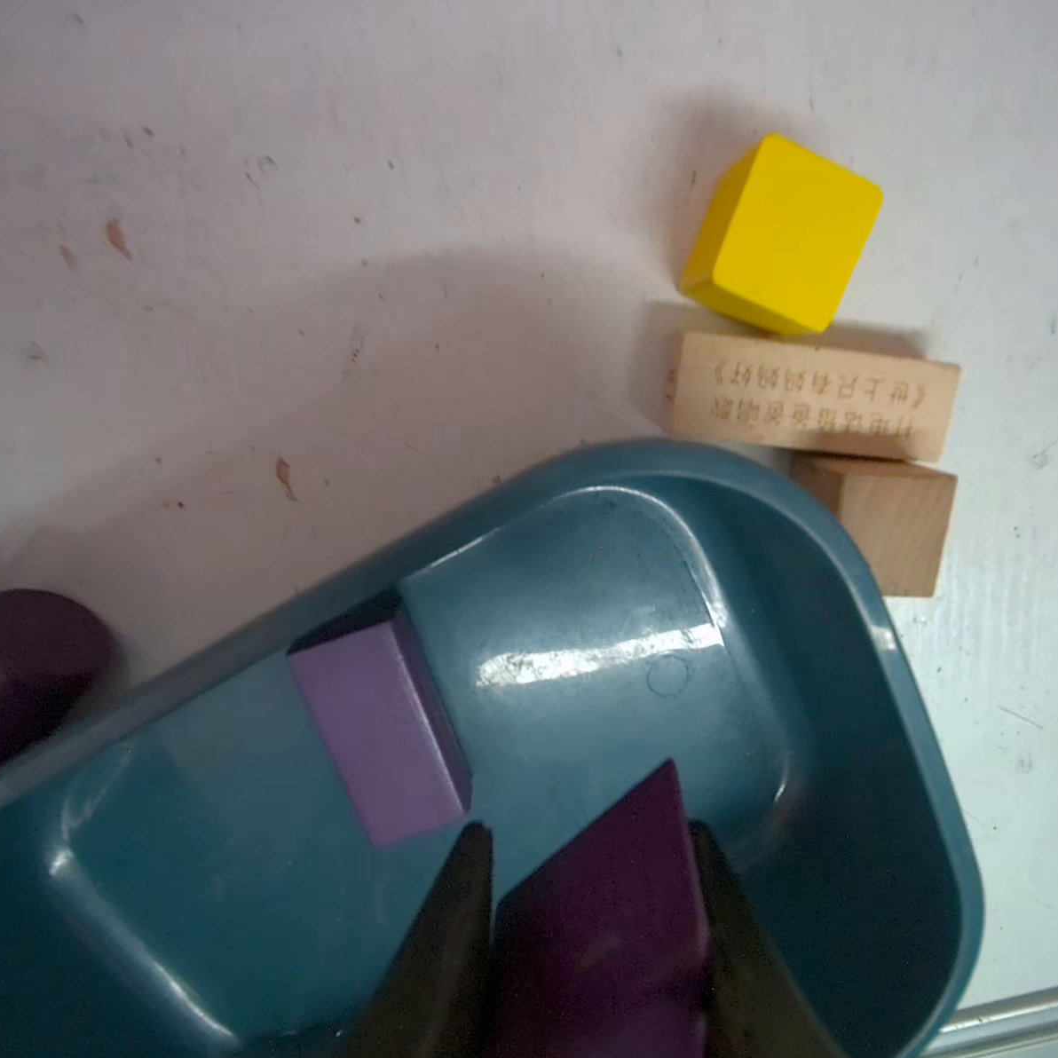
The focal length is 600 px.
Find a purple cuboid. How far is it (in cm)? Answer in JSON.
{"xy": [364, 678], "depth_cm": 15.7}
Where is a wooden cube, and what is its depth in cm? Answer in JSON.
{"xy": [890, 501], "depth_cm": 14.4}
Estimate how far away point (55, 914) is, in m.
0.176
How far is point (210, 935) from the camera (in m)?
0.192
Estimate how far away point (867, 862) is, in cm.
16.5
